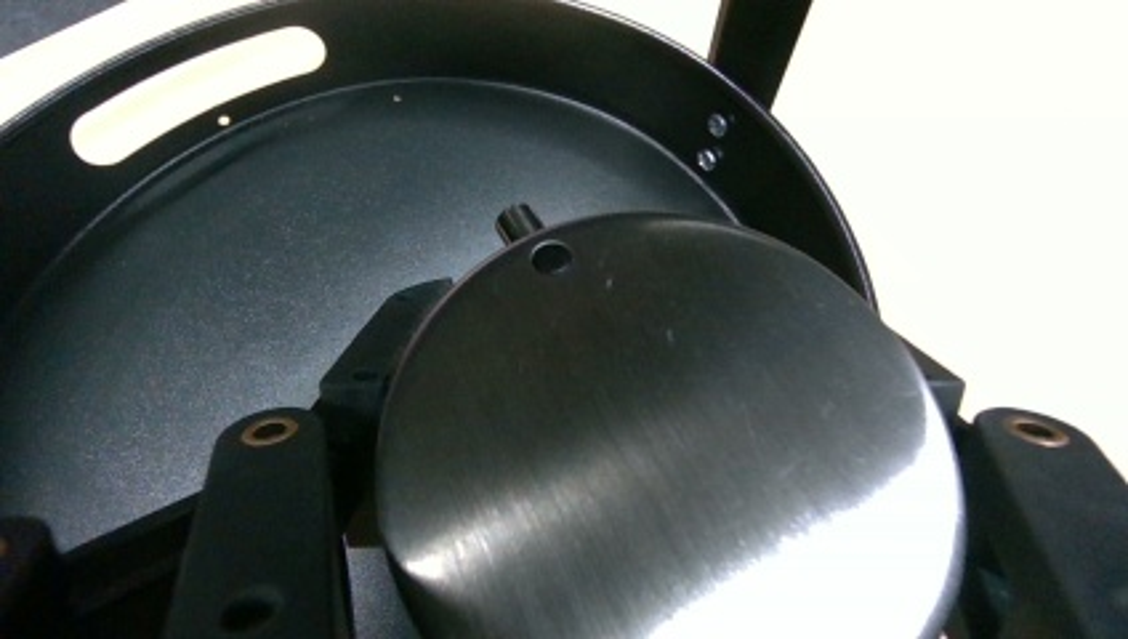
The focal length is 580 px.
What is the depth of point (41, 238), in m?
0.183
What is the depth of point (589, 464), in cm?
6.7
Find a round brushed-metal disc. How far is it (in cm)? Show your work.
Location: (666, 451)
Edge pixels: (381, 426), (945, 426)
Size in pixels = 945 - 381 = 564 px
Actual size: about 6.7 cm
Depth = focal length * actual size / size in pixels = 580 * 6.7 / 564 = 6.9 cm
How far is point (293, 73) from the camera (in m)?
0.218
